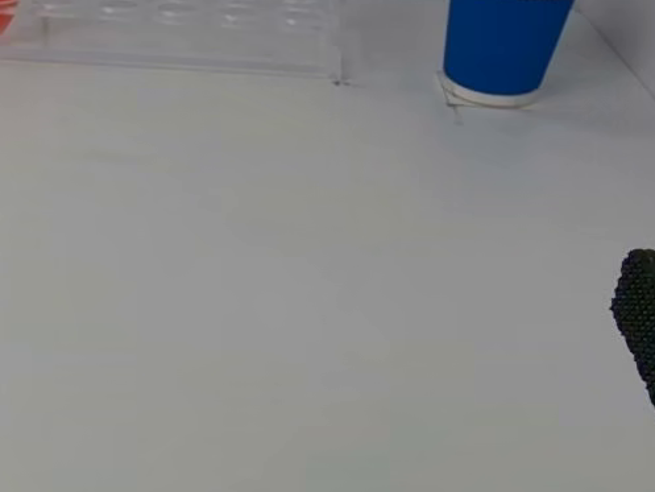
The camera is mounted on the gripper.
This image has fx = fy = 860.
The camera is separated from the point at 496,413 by 31 centimetres.
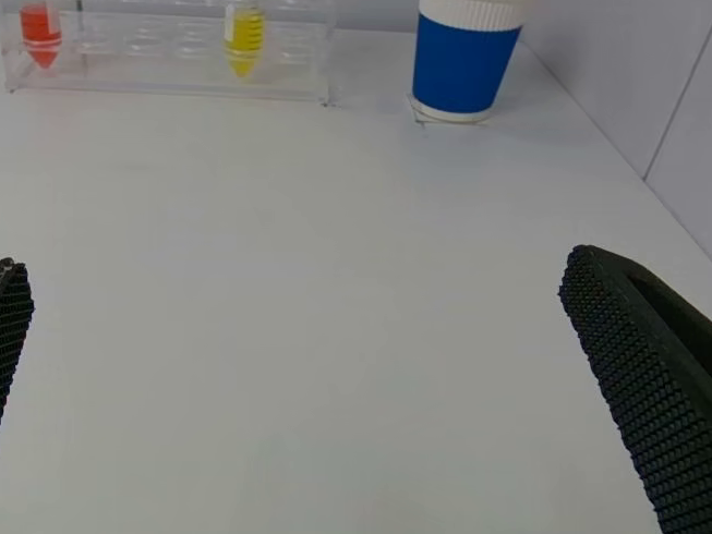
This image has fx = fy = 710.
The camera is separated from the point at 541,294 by 37 centimetres.
